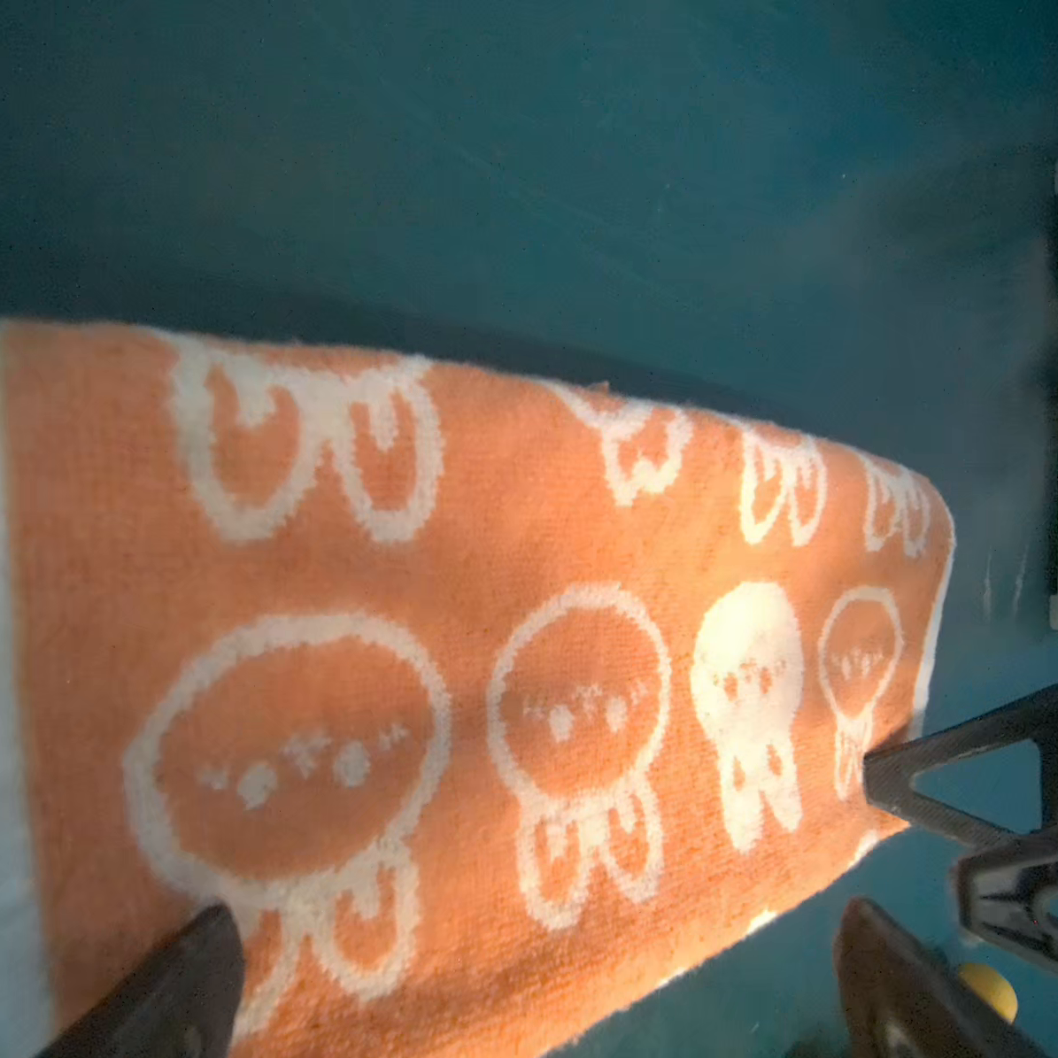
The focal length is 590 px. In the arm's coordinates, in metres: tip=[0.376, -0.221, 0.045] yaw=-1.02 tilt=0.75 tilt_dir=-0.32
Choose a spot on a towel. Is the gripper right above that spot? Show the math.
Towel: at (433, 598)
Spot straight below the gripper: (468, 852)
Error right in the image: about -0.007 m
Error up in the image: about 0.044 m
Image right, in the arm's axes = (cos(yaw), sin(yaw)) = (cos(-1.02), sin(-1.02)) = (0.523, -0.852)
Image up, in the arm's axes = (-sin(yaw), cos(yaw)) = (0.852, 0.523)
Move = error right * image right + error up * image up = -0.007 * (0.523, -0.852) + 0.044 * (0.852, 0.523) = (0.034, 0.029) m
Goal = tip + move = (0.376, -0.221) + (0.034, 0.029) = (0.410, -0.192) m
Distance to move = sqrt(0.034^2 + 0.029^2) = 0.045 m
Lined up (within 0.02 m)? 0.045 >= 0.02, so no
